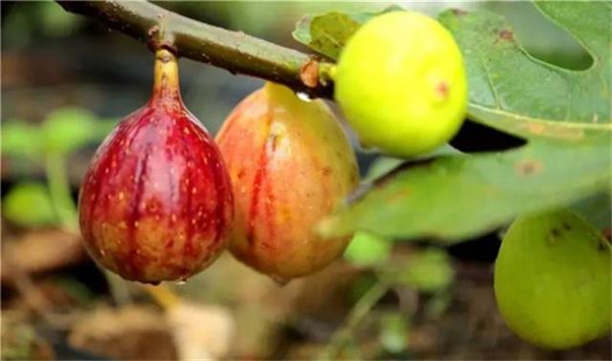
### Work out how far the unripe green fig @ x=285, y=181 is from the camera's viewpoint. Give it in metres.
0.610 meters

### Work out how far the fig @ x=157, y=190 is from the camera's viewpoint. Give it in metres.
0.557 meters

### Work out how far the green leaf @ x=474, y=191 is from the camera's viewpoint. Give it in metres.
0.474 meters

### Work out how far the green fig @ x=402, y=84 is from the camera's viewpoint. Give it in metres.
0.486 meters

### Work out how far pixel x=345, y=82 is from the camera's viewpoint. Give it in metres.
0.493 meters

